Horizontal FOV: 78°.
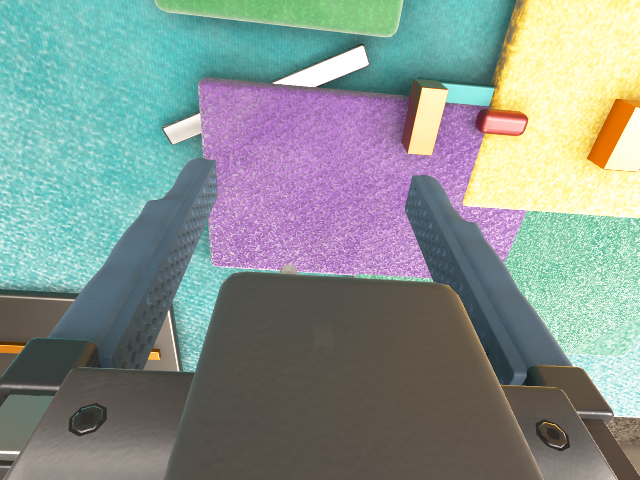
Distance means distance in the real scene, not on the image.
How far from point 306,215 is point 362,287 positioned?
0.316 m

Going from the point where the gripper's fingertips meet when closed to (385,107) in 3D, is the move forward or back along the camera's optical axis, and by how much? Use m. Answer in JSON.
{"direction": "forward", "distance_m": 0.144}

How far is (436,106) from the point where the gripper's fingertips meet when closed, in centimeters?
16.5

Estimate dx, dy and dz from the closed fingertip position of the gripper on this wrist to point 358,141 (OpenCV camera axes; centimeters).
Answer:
(3.4, -5.8, 15.9)

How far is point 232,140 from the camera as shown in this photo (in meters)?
0.324

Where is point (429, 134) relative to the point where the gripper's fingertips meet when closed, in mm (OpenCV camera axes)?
(85, -57, 131)

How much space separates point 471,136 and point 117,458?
1.093 ft

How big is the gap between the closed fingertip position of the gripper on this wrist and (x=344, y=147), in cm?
17.2

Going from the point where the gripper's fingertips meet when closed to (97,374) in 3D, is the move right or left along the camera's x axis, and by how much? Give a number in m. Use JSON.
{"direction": "left", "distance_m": 0.032}

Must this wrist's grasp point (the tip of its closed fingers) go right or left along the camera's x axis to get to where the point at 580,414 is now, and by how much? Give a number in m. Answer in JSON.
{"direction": "right", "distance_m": 0.051}

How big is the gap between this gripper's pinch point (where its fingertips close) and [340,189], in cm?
18.6

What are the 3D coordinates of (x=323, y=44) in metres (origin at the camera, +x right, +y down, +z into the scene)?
(0.003, -0.151, 0.305)

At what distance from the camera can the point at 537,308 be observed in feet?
1.423

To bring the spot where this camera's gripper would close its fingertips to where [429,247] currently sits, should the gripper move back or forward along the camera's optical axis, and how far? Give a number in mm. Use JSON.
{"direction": "back", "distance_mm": 30}

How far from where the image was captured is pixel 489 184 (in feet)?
1.140

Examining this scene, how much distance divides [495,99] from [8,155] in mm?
417

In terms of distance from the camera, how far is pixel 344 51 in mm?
301

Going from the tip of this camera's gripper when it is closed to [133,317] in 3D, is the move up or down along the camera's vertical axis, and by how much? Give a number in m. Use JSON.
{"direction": "down", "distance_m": 0.040}

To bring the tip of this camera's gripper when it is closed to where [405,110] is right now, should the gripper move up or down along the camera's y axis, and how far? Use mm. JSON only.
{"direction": "up", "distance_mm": 79}

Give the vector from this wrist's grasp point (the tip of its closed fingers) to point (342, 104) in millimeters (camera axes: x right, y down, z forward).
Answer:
(20, -83, 142)
